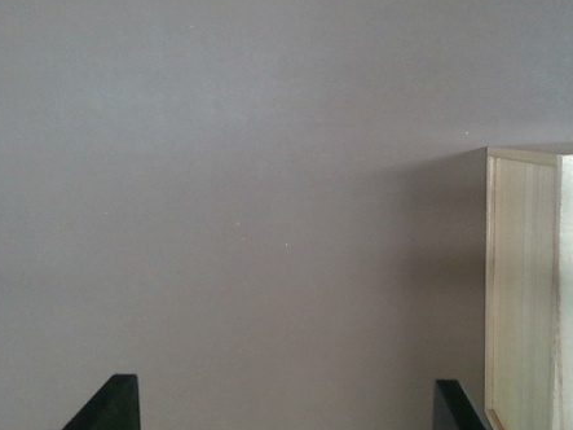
**Question:** At what distance from the camera does point (x=532, y=175) appear (centimeters)?
**Answer:** 45.3cm

**Question:** Tell me the distance from the camera to point (x=259, y=235). Give it in centimeters.
**Answer:** 64.1cm

**Question:** What distance separates point (x=274, y=96) from point (x=258, y=218) (centimeters)?
**Answer:** 15.2cm

**Question:** What is the distance between the camera and point (x=237, y=279) (centimeters)?
**Answer:** 65.3cm

**Question:** point (x=472, y=1) further than 120cm from cam
Answer yes or no.
**Answer:** No

**Question:** What's the range from the camera to point (x=274, y=96) (centimeters)?
**Answer:** 61.1cm

**Question:** What's the as-the-crow-flies distance from point (x=259, y=235) to point (x=472, y=1) (centimeters)?
**Answer:** 37.7cm

